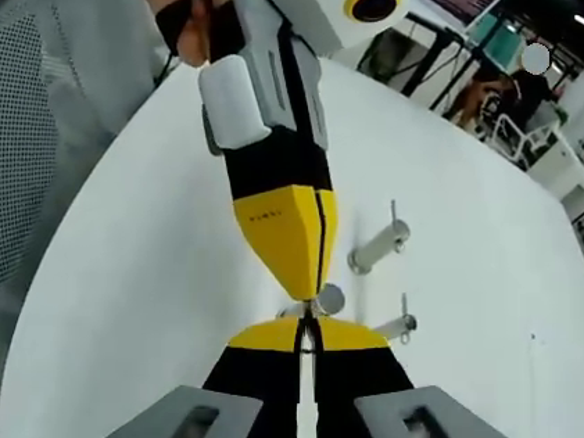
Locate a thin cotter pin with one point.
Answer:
(305,316)

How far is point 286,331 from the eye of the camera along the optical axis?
0.316ft

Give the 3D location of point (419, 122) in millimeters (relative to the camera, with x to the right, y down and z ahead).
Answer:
(240, -176, 492)

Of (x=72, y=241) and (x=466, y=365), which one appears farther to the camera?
(x=466, y=365)

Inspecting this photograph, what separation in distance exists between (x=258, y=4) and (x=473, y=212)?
1.434 feet

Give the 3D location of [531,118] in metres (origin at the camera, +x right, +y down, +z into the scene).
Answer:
(1.876, -0.718, 1.619)

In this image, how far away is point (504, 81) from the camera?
158.8 cm

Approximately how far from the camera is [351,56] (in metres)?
1.584

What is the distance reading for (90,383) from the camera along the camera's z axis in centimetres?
13.4

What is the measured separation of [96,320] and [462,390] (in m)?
0.328

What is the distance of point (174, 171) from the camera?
0.244 meters

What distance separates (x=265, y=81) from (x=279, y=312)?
170 millimetres

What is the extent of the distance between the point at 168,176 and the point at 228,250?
84 mm

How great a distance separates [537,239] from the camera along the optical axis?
1.540ft

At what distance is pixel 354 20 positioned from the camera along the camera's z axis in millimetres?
115

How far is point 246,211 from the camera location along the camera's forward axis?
0.340ft

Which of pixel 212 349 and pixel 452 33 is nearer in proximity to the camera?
pixel 212 349

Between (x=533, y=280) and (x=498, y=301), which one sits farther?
(x=533, y=280)
